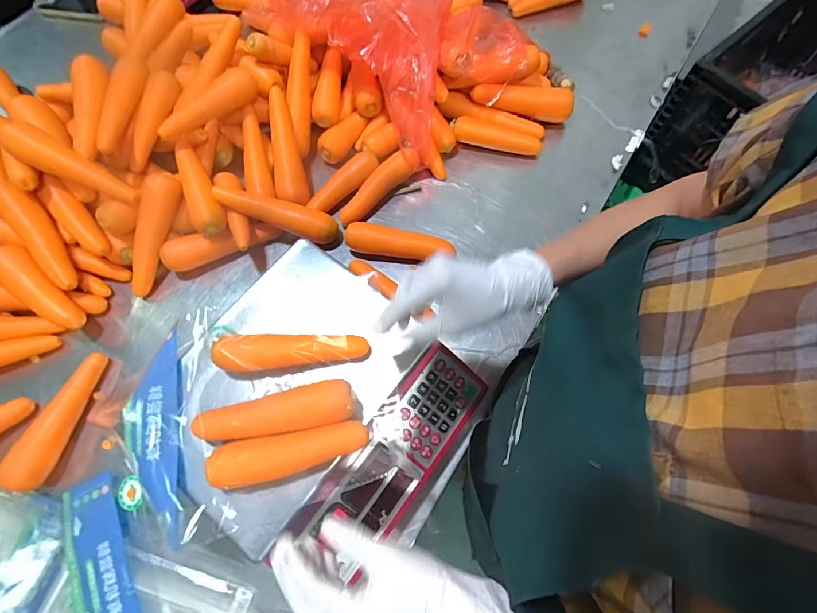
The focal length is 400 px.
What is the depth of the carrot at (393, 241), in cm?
61.2
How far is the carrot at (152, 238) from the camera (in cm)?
58.8
